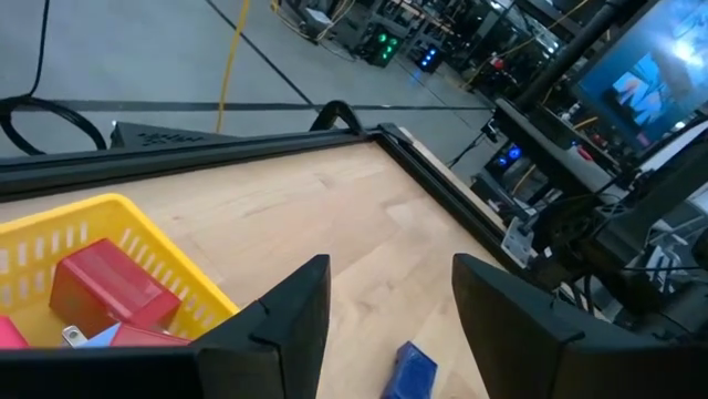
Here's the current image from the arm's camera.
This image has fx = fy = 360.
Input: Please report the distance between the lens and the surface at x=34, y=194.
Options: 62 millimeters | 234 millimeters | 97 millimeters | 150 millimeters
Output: 234 millimeters
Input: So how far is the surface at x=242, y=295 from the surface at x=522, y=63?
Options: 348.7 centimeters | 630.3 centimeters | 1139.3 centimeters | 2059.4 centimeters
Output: 630.3 centimeters
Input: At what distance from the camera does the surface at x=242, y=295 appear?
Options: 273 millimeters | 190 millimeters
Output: 273 millimeters
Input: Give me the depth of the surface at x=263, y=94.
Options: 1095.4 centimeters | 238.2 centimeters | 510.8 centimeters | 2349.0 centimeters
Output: 238.2 centimeters
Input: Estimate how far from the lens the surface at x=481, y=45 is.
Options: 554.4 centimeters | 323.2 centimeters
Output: 554.4 centimeters
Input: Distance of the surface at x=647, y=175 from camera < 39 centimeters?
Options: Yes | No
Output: No
